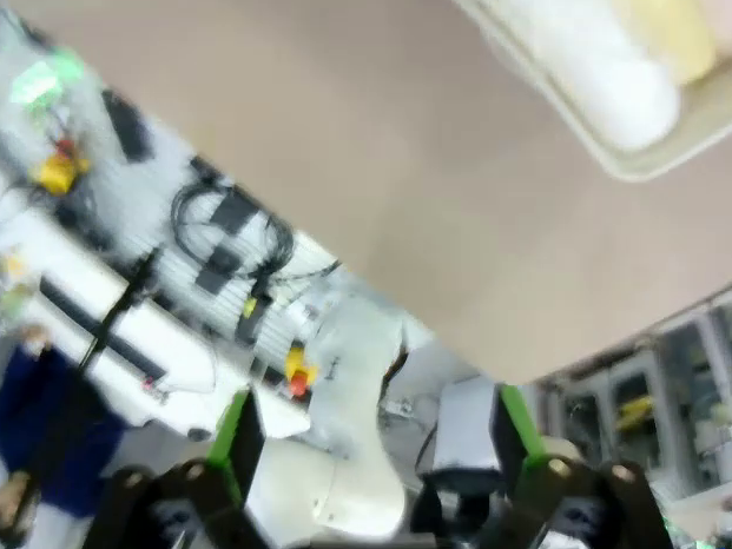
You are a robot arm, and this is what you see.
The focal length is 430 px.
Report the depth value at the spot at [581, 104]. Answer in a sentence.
That's 245 mm.

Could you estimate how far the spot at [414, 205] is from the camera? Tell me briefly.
Close to 460 mm.

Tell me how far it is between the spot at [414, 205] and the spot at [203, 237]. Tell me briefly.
Looks like 467 mm.

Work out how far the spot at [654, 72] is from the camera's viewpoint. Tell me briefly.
Depth: 215 mm.

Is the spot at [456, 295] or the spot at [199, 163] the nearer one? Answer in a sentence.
That would be the spot at [456, 295].

